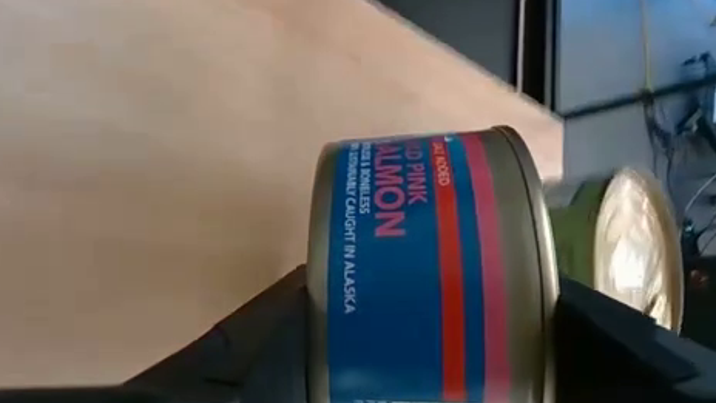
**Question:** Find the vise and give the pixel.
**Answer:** I can't see the vise here.

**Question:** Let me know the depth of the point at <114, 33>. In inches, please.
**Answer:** It's 5.7 inches away.

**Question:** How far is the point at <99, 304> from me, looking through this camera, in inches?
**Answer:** Depth: 5.3 inches.

